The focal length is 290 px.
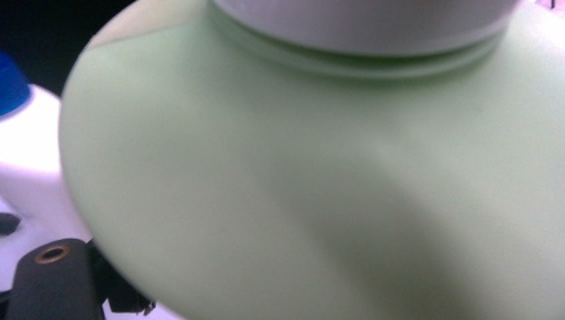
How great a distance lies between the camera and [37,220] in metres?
0.322

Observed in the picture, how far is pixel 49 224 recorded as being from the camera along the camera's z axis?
320 mm

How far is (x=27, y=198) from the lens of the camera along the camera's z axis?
33.8cm

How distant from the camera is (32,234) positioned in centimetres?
31.2

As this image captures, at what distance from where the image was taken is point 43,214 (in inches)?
12.87

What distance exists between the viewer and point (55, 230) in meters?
0.315

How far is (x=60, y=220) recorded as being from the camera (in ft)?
1.061
